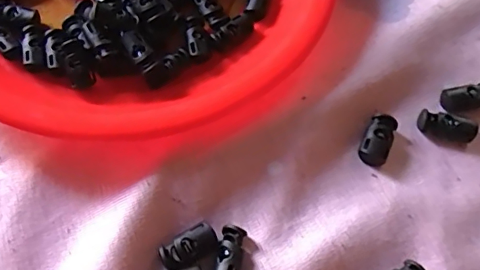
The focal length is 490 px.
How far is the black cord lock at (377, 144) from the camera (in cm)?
25.6
